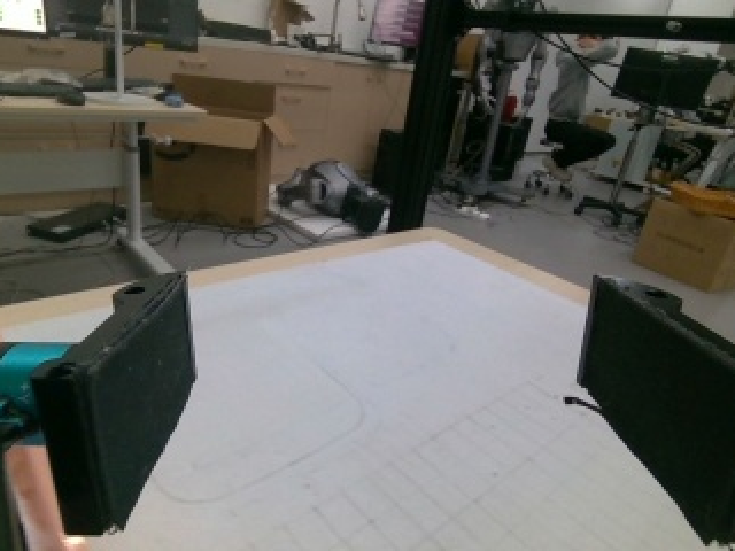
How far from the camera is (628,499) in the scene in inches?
12.13

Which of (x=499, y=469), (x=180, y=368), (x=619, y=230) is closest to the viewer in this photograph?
(x=180, y=368)

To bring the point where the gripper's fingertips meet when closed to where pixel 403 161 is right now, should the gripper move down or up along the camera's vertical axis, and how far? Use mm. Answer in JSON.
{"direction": "up", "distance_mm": 352}

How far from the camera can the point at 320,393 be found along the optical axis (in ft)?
1.16

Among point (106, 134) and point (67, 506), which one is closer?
point (67, 506)

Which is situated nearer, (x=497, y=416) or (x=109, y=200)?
(x=497, y=416)

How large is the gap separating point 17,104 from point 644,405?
1.59 m

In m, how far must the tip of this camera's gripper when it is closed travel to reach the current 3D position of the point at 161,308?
0.05

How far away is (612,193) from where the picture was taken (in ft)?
12.31

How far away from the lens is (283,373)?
1.211 ft

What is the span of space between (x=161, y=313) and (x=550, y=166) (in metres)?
4.19

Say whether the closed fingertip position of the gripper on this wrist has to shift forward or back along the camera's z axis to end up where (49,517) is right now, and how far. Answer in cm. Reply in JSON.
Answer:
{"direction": "forward", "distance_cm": 6.1}

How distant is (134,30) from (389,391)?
1.72m

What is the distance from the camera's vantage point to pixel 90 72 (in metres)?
2.05

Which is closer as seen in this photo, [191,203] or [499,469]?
[499,469]

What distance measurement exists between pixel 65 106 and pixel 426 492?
4.770ft

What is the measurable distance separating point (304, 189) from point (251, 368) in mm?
2374

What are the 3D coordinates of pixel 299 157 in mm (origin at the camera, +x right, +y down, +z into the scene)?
(-426, -735, 3084)

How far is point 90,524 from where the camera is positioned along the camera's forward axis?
63 millimetres

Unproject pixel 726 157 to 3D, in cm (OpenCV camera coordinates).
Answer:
(226.4, -74.8, 326.6)

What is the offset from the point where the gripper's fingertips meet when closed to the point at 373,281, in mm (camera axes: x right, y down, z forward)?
(2, -1, 429)

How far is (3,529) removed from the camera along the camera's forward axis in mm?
44

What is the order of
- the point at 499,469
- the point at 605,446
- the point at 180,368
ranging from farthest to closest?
the point at 605,446 > the point at 499,469 > the point at 180,368

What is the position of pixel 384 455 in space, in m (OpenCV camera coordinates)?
(0.010, 0.111, 0.308)

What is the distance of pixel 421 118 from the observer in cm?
143.5

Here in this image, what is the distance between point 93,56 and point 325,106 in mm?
1394

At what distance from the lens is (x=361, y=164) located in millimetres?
3489
